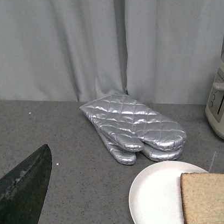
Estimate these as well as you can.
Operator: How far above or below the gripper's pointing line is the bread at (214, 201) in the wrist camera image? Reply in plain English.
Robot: It's 263 millimeters down.
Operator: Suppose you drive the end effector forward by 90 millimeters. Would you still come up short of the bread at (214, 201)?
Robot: yes
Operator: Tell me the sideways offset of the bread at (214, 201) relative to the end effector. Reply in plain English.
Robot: 159 millimeters to the right to line up with the bread at (214, 201).
